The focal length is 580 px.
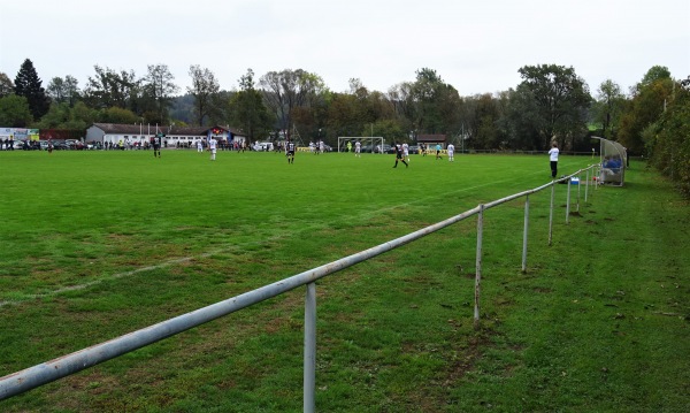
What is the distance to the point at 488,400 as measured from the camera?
15.1 ft

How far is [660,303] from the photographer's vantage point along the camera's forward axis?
754cm

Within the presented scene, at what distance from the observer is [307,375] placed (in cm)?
298

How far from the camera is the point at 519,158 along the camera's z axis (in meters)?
68.6

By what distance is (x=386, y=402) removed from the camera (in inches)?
177

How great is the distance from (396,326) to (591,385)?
2095mm

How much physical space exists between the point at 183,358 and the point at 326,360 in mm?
1281

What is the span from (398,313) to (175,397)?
122 inches

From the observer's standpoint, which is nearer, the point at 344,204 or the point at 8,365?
the point at 8,365

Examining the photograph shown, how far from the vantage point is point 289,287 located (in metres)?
2.77

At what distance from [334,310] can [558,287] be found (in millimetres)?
3546

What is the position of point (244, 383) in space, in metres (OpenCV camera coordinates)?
(-0.81, 1.43, 4.67)

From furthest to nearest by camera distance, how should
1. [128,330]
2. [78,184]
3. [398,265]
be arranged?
[78,184] → [398,265] → [128,330]

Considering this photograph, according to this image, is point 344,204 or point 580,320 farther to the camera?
point 344,204

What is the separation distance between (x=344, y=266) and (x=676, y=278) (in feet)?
24.7

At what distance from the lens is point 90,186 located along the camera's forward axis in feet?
69.4

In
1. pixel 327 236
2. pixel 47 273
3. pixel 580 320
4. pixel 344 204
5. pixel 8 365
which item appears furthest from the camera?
pixel 344 204

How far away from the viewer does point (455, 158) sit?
66938mm

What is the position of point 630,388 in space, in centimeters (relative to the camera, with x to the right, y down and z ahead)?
(242, 154, 488)

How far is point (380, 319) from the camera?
21.4ft

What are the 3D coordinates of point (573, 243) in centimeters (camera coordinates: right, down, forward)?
(470, 76, 1188)

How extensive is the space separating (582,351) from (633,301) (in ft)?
7.57

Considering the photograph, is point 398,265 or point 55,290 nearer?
point 55,290
